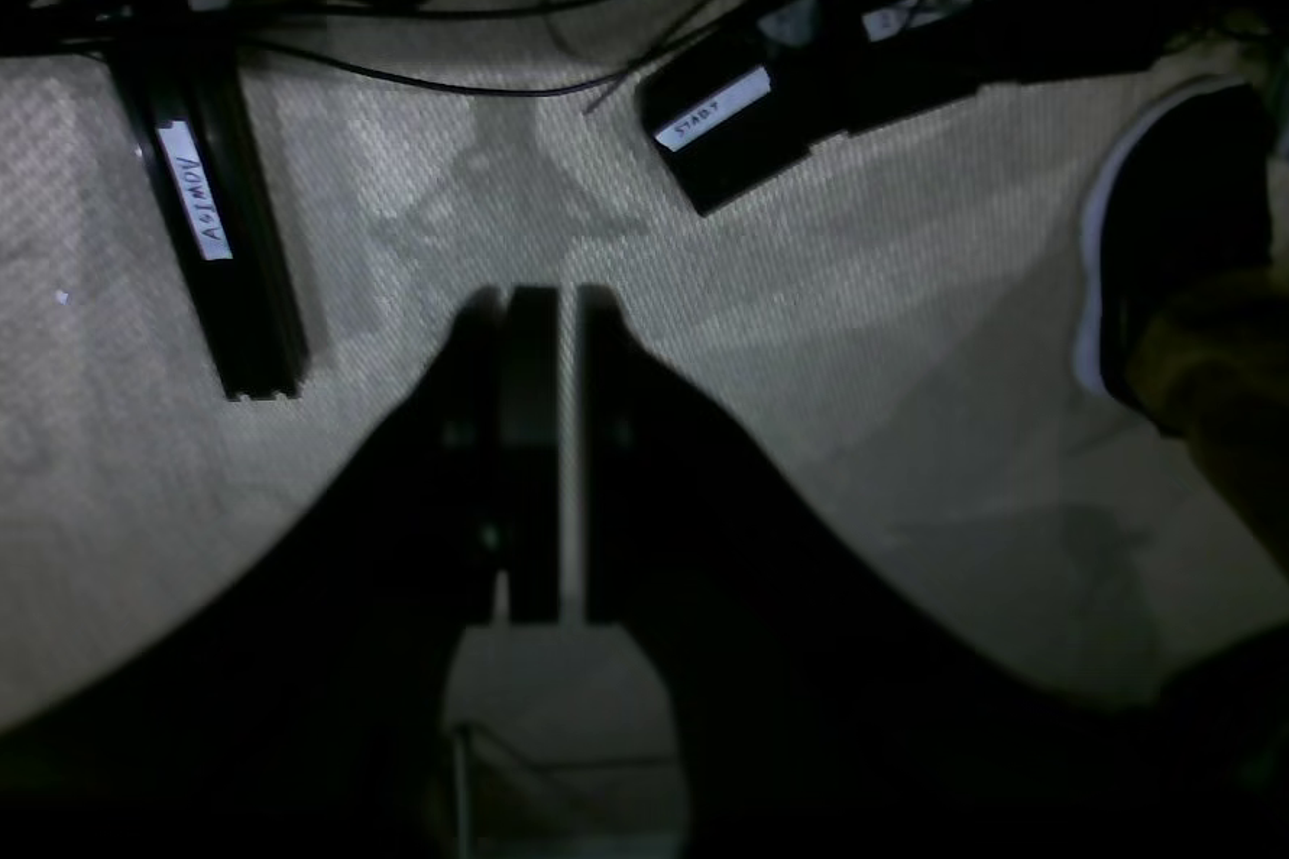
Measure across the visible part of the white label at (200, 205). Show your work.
Physical span: about 9.3 cm
Opposite edges: (170, 123), (219, 257)
Span in the image = sqrt((219 - 170)^2 + (257 - 123)^2) = 143 px
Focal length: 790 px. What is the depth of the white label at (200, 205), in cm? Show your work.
Depth = focal length * physical span / span in the image = 790 * 9.3 / 143 = 51.4 cm
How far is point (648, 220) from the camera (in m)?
0.627
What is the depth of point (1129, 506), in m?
0.879
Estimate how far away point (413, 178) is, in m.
0.593
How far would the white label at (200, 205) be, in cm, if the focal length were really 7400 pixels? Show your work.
Depth = focal length * physical span / span in the image = 7400 * 9.3 / 143 = 481.3 cm
